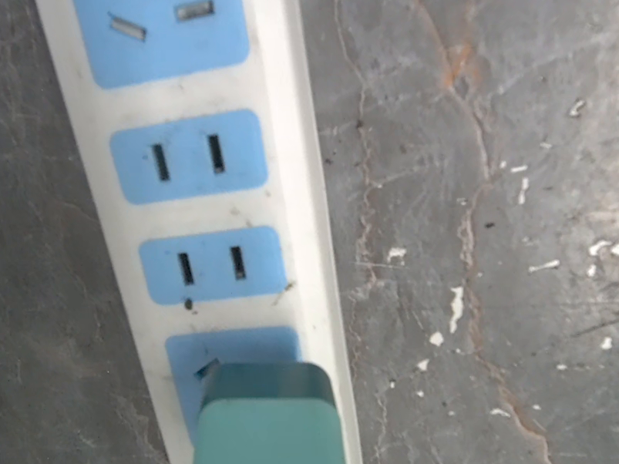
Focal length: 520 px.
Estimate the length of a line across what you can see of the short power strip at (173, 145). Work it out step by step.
Real size ~ 5.2 cm
Opposite edges: (83, 160), (315, 123)
Size in pixels = sqrt((315 - 83)**2 + (160 - 123)**2) = 235 px
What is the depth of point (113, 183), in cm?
11.6
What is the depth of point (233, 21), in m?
0.099
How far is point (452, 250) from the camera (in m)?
0.140
